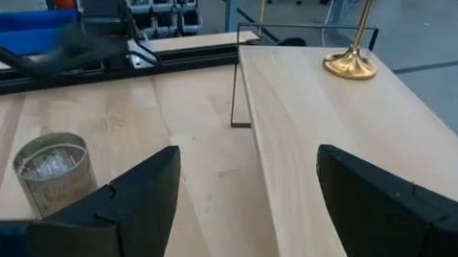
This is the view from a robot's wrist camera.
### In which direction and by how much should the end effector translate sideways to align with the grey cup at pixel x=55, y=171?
Maybe 0.183 m to the left.

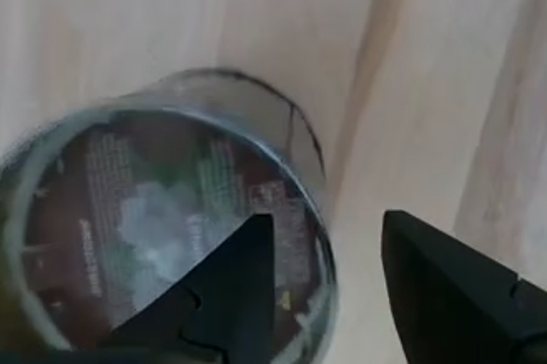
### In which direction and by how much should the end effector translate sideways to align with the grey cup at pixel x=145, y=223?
Maybe 0.036 m to the left.

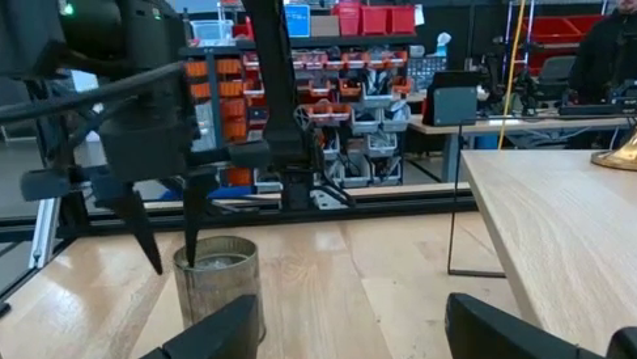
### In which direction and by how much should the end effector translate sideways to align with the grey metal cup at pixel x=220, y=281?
Maybe 0.084 m to the left.

